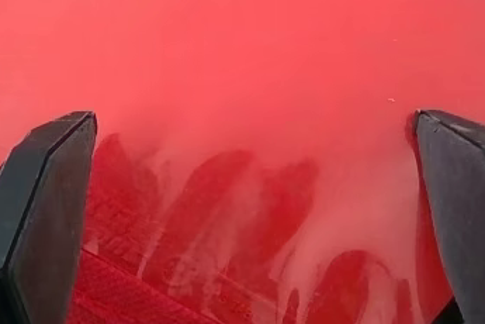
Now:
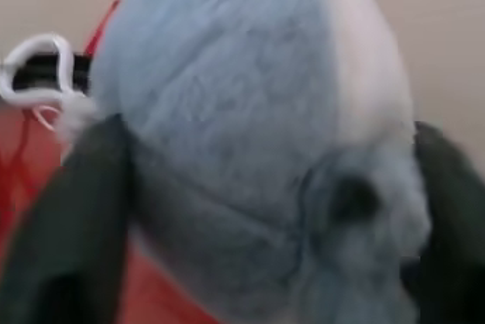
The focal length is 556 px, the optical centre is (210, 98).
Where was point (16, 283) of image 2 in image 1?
on the gripper
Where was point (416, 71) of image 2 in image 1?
out of view
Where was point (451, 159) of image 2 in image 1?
on the gripper
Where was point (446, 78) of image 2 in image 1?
out of view
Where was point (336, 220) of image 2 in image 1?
moved
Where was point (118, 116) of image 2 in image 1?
on the gripper
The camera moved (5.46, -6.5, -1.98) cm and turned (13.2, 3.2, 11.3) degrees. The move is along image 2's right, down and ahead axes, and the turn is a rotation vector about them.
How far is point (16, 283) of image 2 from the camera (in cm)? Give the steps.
In image 1: it moves with the camera, so can't triangulate
Depth by eye ≈ 7.4 cm
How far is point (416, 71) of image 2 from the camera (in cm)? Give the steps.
In image 1: out of view, so can't triangulate
Depth by eye ≈ 17.3 cm
